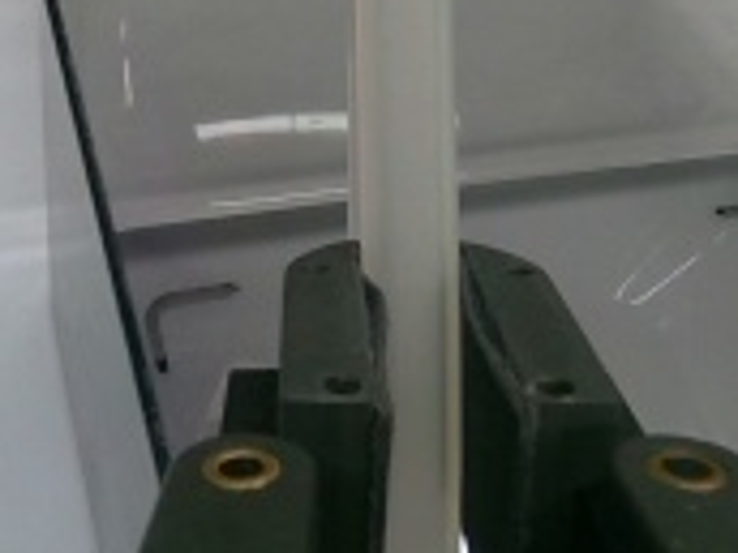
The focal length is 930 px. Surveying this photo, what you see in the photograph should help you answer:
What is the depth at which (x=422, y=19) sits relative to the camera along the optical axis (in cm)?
9.7

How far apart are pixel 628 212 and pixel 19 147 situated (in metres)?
0.161

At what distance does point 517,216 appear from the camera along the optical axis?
0.816ft

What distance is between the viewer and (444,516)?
0.092 meters

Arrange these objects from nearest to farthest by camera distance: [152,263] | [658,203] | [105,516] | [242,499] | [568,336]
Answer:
[242,499] → [568,336] → [105,516] → [152,263] → [658,203]

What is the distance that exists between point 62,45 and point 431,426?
0.064 metres

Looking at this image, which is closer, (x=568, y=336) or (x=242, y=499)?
(x=242, y=499)

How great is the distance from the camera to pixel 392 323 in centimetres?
9.7

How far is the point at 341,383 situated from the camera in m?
0.081

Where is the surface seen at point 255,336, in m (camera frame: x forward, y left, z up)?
(0.208, 0.026, -0.013)

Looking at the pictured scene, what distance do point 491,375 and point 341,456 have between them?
0.057 feet

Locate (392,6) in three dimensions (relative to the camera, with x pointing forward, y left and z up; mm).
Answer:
(97, -2, 28)

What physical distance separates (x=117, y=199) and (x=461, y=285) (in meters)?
0.135

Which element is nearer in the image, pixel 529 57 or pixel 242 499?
pixel 242 499

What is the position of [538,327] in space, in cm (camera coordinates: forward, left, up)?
(9.0, -1.6, -0.5)

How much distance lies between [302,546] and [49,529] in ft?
0.426

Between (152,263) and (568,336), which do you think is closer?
(568,336)

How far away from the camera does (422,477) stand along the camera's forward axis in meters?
0.093

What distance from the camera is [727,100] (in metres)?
0.268

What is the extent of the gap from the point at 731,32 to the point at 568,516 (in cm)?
19.1

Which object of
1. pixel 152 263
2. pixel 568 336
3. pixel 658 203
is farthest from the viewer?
pixel 658 203

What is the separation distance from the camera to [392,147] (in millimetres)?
97

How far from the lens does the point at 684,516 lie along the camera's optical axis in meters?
0.069
